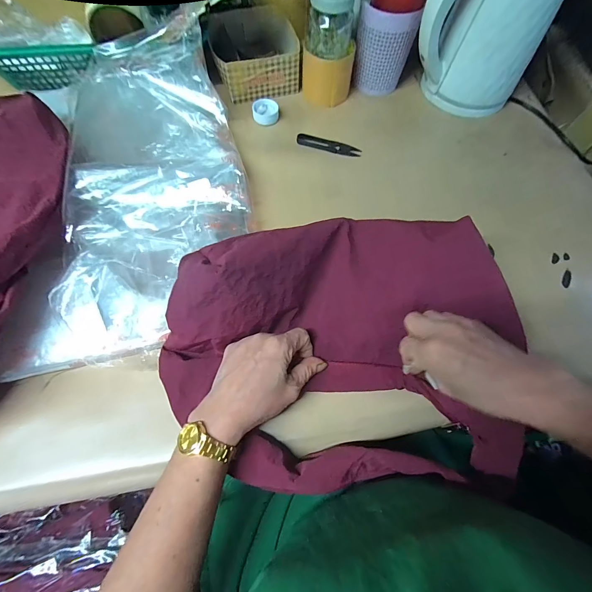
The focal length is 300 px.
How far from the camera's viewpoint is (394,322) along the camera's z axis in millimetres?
328

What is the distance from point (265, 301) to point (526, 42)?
53.2 cm

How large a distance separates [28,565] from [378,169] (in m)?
0.67

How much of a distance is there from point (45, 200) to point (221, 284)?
0.23 meters

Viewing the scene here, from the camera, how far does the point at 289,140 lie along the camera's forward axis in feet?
1.54

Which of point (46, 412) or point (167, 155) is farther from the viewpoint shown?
point (167, 155)

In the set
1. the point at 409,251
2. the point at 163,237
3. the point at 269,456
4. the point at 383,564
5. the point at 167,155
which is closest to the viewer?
the point at 383,564

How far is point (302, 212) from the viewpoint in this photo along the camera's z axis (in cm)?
42.2

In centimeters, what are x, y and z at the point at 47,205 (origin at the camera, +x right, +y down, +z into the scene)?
(-26.4, -9.7, 32.7)

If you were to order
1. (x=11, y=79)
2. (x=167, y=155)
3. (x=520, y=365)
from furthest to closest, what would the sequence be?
(x=11, y=79)
(x=167, y=155)
(x=520, y=365)

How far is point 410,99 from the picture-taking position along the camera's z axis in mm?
514

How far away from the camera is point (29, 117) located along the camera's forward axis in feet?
1.21

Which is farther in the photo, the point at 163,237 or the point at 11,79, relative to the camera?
the point at 11,79

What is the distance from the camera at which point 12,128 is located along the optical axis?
0.36m

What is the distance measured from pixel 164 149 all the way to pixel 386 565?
503 millimetres

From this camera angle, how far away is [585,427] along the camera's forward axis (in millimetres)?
216

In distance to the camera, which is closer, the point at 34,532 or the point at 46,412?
the point at 46,412

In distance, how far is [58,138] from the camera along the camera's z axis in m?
0.38

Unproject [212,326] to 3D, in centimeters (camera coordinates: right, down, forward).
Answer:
(-8.0, 2.9, 29.5)

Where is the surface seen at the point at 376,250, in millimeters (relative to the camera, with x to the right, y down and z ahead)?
(93, -53, 339)

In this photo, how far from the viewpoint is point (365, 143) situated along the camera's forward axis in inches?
18.69

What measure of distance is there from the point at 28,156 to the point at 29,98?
0.332ft

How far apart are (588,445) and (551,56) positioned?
88.2 cm
